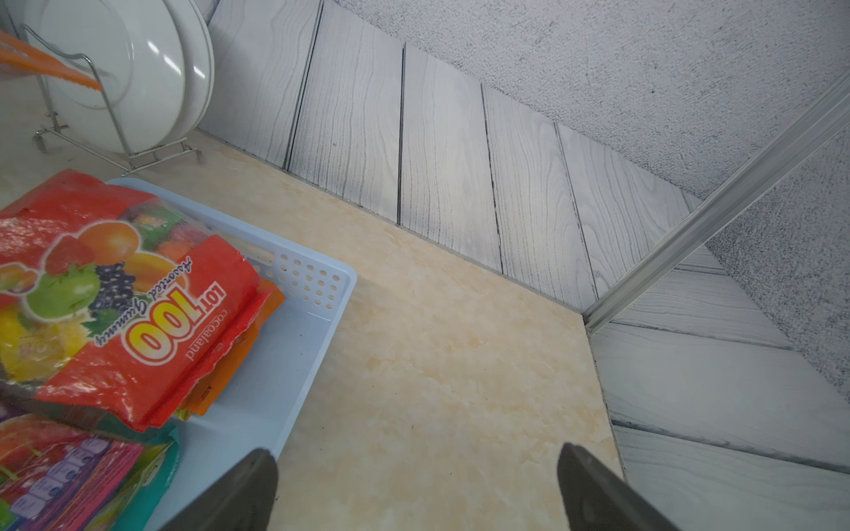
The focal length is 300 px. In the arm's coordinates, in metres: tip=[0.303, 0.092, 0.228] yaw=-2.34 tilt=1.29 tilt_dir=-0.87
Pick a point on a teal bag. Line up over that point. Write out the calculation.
Teal bag: pixel (170, 444)
Going straight down, the gripper lands: below the image
Error right in the image ≈ -0.129 m
Error up in the image ≈ 0.046 m
Image right, in the arm's axes = (cos(yaw), sin(yaw)) = (cos(-2.34), sin(-2.34)) = (-0.696, -0.718)
Image up, in the arm's axes = (-sin(yaw), cos(yaw)) = (0.718, -0.696)
Move = error right * image right + error up * image up = -0.129 * (-0.696, -0.718) + 0.046 * (0.718, -0.696) = (0.123, 0.061) m
New position = tip + move = (0.303, 0.092) + (0.123, 0.061) = (0.426, 0.153) m
Distance to move = sqrt(0.123^2 + 0.061^2) = 0.137 m
Lined up before the move (within 0.02 m)? 0.137 >= 0.02, so no
